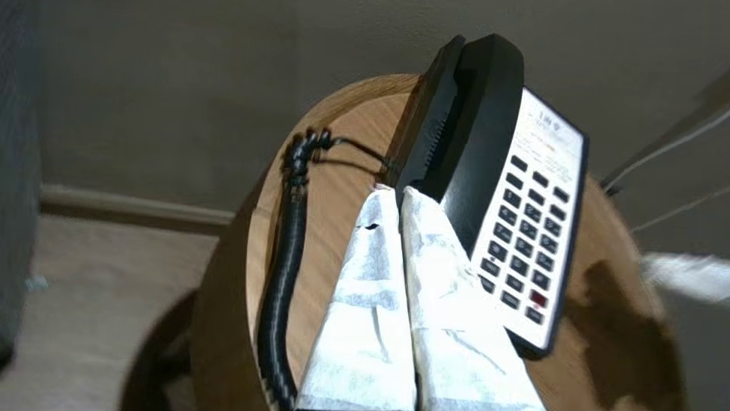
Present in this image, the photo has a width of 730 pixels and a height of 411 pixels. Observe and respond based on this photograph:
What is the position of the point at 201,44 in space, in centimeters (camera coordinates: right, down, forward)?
(-17.1, -16.9, 51.4)

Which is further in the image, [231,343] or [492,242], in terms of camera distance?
[492,242]

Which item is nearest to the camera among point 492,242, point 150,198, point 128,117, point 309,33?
point 492,242

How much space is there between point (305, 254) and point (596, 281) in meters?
0.28

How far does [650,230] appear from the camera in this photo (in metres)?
1.08

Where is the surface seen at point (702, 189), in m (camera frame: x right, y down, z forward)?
(0.649, -0.031, 0.946)

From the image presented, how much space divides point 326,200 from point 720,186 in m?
0.93

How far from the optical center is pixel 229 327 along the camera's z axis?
28.3cm

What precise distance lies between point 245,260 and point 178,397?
598 millimetres

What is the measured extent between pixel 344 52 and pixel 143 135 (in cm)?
29.8

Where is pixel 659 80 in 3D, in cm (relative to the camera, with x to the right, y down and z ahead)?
(37.6, -15.9, 63.4)

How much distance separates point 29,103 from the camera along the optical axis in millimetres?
457

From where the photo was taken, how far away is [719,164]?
0.85 meters

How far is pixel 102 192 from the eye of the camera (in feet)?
2.47

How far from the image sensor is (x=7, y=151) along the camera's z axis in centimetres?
37.9

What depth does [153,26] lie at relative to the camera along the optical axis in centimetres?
48.7

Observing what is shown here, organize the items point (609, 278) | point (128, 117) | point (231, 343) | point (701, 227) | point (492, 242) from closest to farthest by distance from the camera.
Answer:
point (231, 343) < point (492, 242) < point (609, 278) < point (128, 117) < point (701, 227)

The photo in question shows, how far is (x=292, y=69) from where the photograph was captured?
0.56 meters

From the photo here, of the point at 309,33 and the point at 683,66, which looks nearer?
the point at 309,33

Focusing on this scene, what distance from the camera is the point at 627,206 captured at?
99.0cm

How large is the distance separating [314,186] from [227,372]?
5.12 inches

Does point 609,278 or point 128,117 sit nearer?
point 609,278

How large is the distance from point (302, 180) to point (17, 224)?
35.2cm
